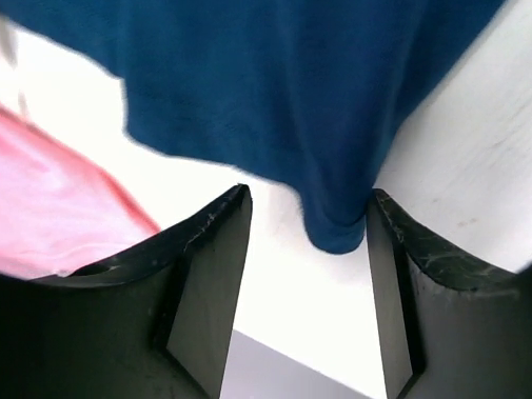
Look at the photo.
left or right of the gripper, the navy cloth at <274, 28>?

For alignment with the navy cloth at <274, 28>, the direction of travel is left.

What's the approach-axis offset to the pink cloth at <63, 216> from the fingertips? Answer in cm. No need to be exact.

The remaining forward travel before the fingers are even with the pink cloth at <63, 216> is 5 cm.

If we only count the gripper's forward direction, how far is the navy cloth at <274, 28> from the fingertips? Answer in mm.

For the fingertips to be even with the navy cloth at <274, 28>, the arm must advance 34 mm.

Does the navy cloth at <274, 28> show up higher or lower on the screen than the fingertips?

In the image, the navy cloth at <274, 28> appears higher than the fingertips.

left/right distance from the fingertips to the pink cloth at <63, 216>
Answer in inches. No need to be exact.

I need to move sideways to line up with the pink cloth at <63, 216>, and the move is 6 in left.

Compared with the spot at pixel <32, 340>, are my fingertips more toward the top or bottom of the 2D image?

The fingertips are nearer the top of the 2D image than the spot at pixel <32, 340>.

